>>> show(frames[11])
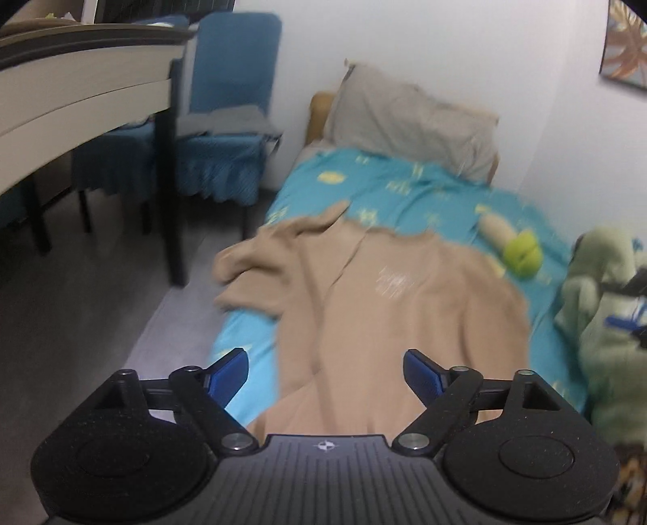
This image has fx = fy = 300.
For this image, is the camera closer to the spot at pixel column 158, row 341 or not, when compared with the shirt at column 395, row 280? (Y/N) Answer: N
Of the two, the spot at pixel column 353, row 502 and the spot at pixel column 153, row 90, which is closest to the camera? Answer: the spot at pixel column 353, row 502
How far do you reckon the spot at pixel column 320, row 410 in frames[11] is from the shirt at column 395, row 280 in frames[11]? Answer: 0.233 metres
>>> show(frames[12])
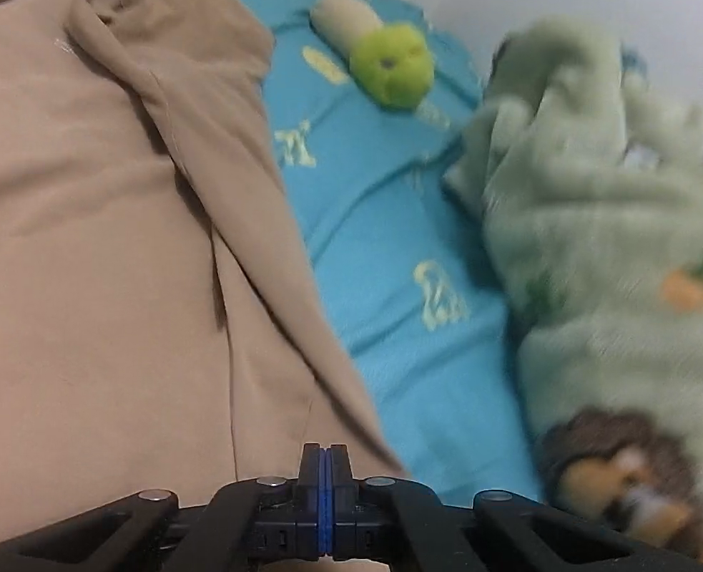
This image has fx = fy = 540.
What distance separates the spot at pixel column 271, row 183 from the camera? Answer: 0.301 metres
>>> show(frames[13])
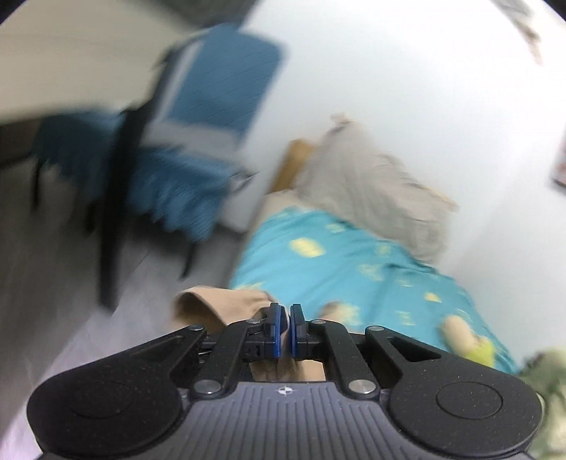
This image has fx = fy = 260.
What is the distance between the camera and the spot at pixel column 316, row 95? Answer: 0.935 metres
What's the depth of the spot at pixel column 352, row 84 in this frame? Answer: 0.903 metres
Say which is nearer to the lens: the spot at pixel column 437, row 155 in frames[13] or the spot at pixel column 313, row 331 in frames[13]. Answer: the spot at pixel column 313, row 331 in frames[13]
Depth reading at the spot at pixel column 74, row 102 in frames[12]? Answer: 0.276 metres
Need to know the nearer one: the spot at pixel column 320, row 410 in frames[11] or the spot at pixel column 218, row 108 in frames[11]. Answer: the spot at pixel column 320, row 410 in frames[11]
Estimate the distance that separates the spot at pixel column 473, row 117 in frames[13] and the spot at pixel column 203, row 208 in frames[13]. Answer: 1.247 metres
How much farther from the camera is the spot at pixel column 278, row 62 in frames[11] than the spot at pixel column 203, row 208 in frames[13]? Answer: 0.254 metres
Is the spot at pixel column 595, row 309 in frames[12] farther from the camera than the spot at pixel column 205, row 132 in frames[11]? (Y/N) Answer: N
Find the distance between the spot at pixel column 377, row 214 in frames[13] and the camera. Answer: 0.874 metres
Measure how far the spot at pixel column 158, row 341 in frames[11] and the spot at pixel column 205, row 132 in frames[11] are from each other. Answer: 0.647 metres
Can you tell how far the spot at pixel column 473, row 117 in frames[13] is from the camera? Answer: 0.899 metres
